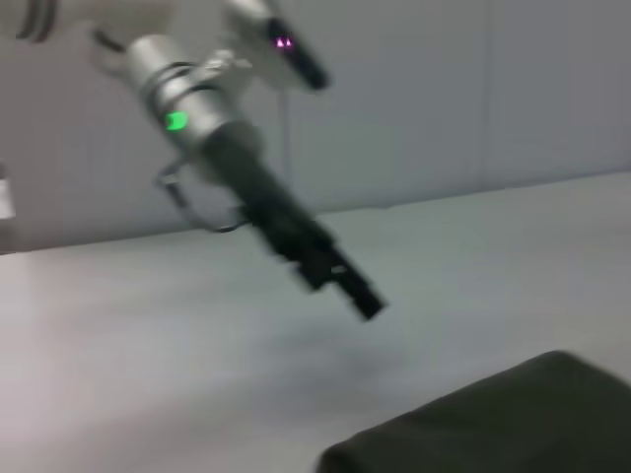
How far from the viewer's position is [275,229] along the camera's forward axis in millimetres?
431

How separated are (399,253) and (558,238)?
23.3 centimetres

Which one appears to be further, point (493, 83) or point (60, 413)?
point (493, 83)

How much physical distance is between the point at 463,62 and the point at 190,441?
79.1cm

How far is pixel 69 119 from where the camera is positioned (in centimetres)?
81.5

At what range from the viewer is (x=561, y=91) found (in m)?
1.09

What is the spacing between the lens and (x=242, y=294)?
2.213ft

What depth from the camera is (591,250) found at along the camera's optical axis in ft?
2.60

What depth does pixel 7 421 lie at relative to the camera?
455 mm

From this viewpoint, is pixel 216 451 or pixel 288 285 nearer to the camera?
pixel 216 451

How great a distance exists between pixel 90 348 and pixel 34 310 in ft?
0.41

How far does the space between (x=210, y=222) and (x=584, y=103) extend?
0.72 meters

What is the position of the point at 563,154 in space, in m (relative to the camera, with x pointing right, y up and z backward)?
(0.459, 0.160, -1.143)

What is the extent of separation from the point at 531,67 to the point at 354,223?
1.431ft

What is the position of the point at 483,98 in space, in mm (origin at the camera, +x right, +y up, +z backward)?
(280, 242, -1038)

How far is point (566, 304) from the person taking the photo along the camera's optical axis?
62.4 cm

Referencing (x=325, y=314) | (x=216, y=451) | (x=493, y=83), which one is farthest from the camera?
(x=493, y=83)

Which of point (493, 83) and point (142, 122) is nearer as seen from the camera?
point (142, 122)

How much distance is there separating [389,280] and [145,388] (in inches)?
12.42

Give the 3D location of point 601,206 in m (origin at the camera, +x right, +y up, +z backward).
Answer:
(0.466, 0.053, -1.002)

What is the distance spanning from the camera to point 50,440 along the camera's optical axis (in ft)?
1.42

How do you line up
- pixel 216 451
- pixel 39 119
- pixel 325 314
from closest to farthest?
pixel 216 451
pixel 325 314
pixel 39 119

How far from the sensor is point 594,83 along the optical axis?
3.647 feet
